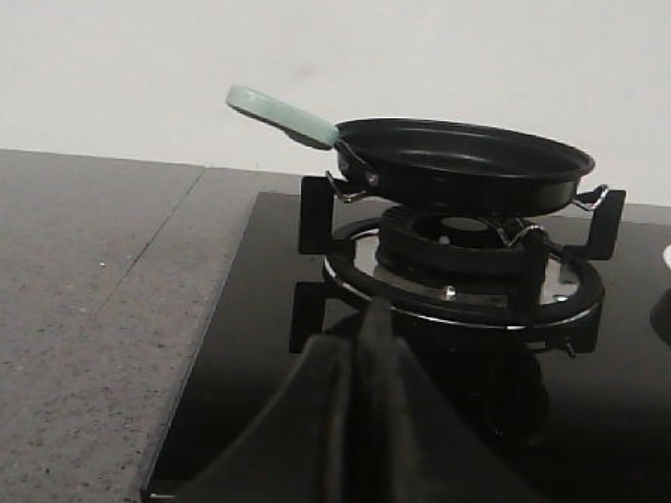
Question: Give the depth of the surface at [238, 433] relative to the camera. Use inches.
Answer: I'd say 11.7 inches.

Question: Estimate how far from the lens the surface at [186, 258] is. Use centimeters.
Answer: The camera is 49.1 centimeters from the surface at [186, 258].

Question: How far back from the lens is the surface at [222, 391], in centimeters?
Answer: Approximately 32.6 centimeters.

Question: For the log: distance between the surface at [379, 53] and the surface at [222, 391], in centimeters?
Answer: I get 45.9 centimeters.

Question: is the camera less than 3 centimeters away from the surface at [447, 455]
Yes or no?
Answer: no

